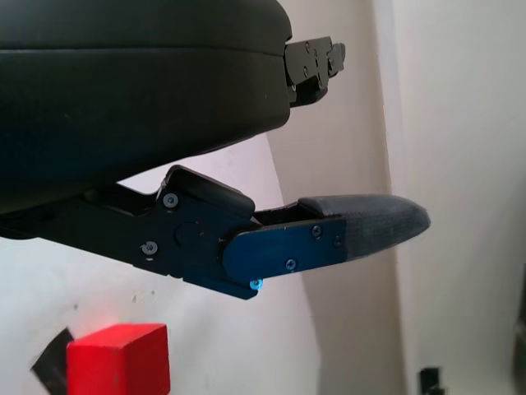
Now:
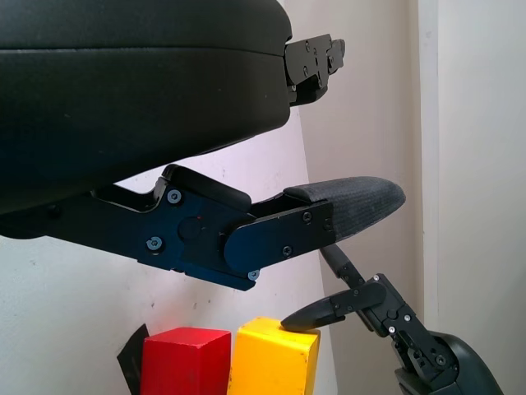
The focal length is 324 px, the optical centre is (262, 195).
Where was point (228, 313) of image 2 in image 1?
[181, 293]
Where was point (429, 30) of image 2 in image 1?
out of view
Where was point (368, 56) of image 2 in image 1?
out of view
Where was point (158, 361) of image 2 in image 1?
[84, 369]
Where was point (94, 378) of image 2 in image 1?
out of view
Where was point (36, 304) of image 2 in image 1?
out of view
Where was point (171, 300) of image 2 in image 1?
[100, 298]
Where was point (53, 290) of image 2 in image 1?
out of view
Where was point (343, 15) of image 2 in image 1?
out of view
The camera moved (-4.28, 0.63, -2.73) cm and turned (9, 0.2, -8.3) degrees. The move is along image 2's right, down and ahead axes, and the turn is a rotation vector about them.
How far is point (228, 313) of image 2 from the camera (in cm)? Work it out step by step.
In image 1: (181, 293)
Lens distortion: small
With the camera's turn undone = (181, 293) rotated by (-9, -0.2, 8.3) degrees = (157, 338)
Parallax in x = 157 − 228 = -71 px
Pixels from centre = 157 − 262 = -105 px
Depth = (focal length × move right − pixels from centre × move ahead) / parallax = (324 × (-4.28) − (-105) × (-2.73)) / (-71) = (-1386.72 − 286.65) / (-71) = -1673.37 / (-71) = 23.6 cm
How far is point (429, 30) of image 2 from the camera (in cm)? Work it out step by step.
In image 1: out of view, so can't triangulate
Estimated depth ≈ 31.4 cm
